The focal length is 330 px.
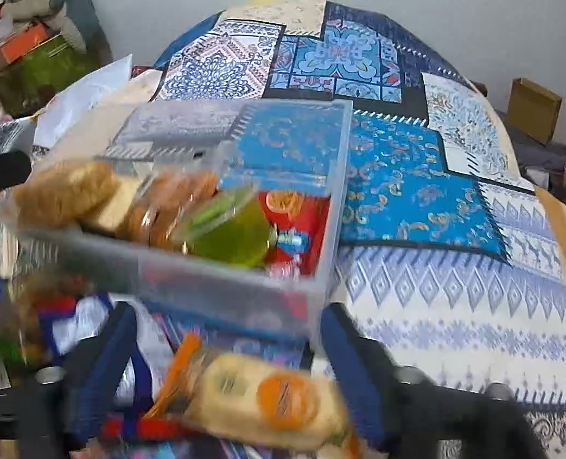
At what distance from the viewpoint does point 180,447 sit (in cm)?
14.7

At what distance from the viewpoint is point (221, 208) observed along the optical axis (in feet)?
0.567

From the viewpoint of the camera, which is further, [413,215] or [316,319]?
[413,215]

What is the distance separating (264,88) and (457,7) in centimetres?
108.6

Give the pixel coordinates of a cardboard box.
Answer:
[534, 108]

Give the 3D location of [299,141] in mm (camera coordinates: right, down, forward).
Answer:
(18, -86, 322)

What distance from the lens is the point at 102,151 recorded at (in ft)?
1.220

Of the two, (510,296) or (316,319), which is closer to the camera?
(316,319)

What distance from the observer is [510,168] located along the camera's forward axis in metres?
0.356

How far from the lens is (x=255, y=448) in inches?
5.83

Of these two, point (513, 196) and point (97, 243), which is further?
point (513, 196)

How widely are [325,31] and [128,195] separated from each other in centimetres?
43.3

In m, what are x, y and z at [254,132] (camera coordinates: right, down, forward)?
(-0.027, -0.099, 0.333)

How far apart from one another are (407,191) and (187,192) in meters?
0.182

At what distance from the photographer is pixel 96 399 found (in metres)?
0.067

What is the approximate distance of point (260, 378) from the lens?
0.457ft

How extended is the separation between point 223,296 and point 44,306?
10.7cm

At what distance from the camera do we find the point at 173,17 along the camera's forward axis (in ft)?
4.088
